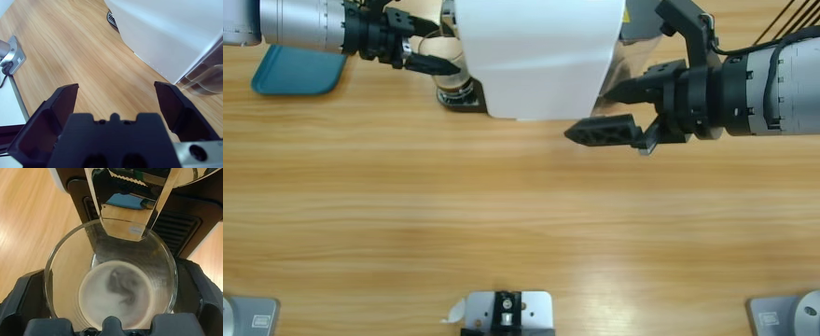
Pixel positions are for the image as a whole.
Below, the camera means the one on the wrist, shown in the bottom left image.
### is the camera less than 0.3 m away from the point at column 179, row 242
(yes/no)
Yes.

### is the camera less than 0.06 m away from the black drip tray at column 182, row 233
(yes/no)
No.

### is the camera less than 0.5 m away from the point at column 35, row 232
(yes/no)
Yes.

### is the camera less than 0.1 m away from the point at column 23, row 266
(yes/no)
No.

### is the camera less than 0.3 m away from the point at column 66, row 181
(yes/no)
Yes.

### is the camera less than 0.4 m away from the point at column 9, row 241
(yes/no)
Yes.

